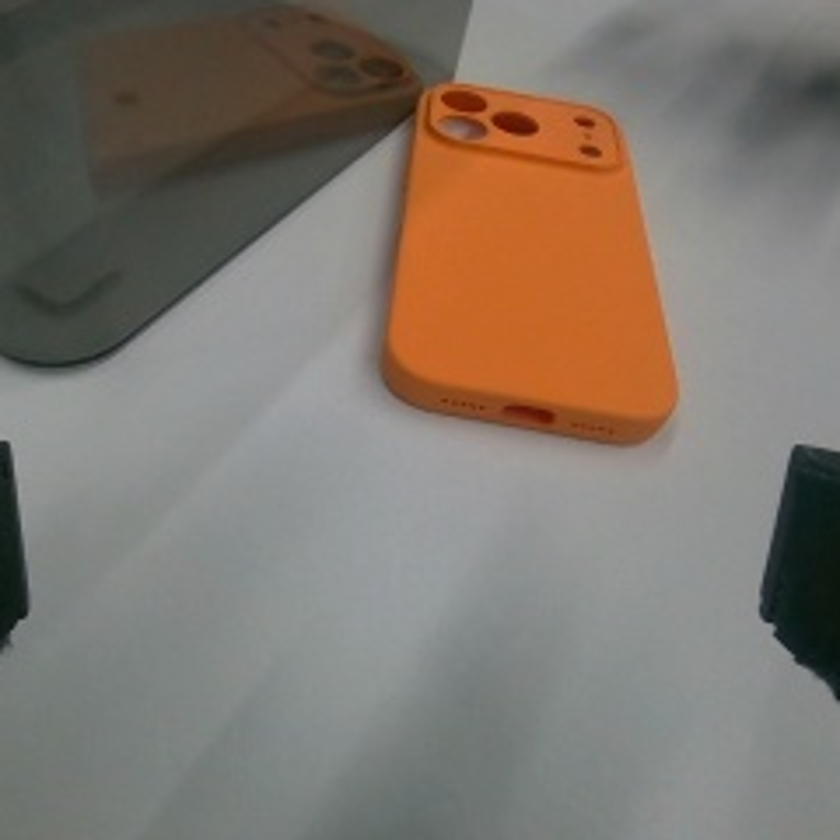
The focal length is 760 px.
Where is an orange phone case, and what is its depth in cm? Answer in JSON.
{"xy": [530, 344], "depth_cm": 19.6}
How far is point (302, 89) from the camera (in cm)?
21.1
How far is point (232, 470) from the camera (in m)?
0.176
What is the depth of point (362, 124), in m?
0.252
